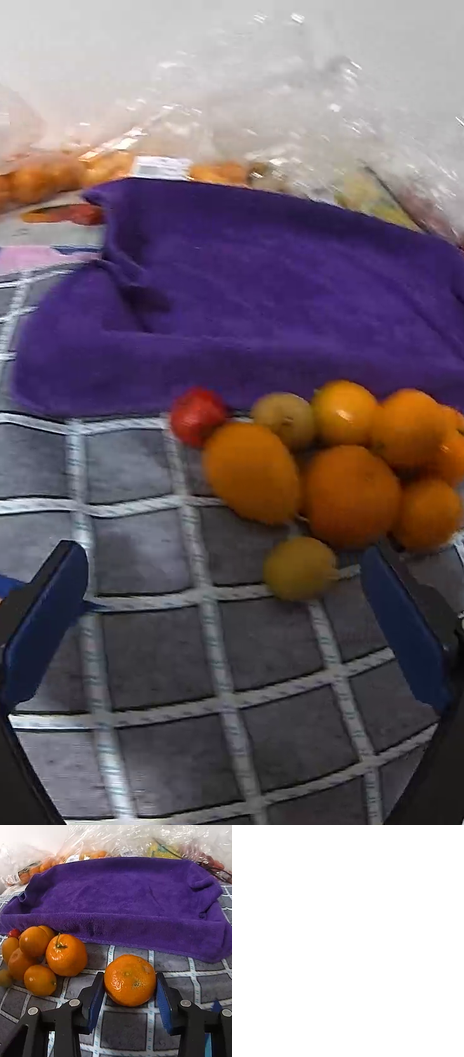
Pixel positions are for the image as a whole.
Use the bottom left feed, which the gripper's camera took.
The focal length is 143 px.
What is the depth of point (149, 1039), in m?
0.093
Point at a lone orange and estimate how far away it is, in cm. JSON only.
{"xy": [129, 980], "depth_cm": 9.8}
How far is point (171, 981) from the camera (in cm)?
12.6
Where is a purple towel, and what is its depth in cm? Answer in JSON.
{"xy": [117, 898], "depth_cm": 21.9}
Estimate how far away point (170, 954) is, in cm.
14.5
